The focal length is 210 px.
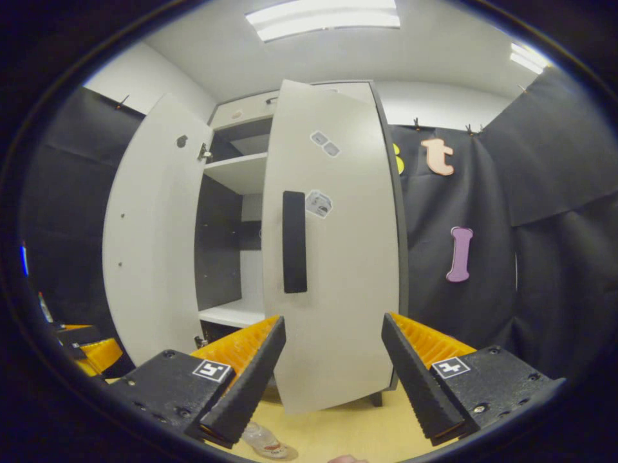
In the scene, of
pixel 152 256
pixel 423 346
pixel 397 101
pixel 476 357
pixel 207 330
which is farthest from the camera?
pixel 397 101

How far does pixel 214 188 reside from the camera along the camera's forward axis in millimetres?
562

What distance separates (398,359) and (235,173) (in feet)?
1.908

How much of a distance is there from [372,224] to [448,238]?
0.685 m

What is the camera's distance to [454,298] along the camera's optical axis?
74.8 centimetres

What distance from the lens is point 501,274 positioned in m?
0.662

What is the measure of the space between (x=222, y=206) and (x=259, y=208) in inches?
5.86

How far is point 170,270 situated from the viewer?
0.379 meters

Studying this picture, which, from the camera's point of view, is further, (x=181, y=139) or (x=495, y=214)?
(x=495, y=214)

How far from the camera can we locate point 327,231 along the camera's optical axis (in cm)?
33.7

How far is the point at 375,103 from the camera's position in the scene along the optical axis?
43.6 centimetres

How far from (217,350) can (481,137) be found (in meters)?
1.430

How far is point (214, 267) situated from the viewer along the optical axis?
1.833 ft

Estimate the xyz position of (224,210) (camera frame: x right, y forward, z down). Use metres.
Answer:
(-0.272, 0.626, -0.077)

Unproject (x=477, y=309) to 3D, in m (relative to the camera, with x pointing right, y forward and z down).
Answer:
(0.822, 0.692, 0.439)

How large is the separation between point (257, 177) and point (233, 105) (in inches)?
11.63

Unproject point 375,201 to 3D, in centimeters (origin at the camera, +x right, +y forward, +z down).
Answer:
(12.6, 37.5, -6.5)

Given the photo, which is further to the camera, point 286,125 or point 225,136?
point 225,136

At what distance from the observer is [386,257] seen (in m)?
0.361

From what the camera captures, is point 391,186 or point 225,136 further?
point 225,136

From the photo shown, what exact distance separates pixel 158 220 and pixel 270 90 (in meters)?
0.535

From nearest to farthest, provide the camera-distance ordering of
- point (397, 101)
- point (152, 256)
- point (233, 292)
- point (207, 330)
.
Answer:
1. point (152, 256)
2. point (207, 330)
3. point (233, 292)
4. point (397, 101)

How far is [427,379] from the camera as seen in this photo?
5.5 cm
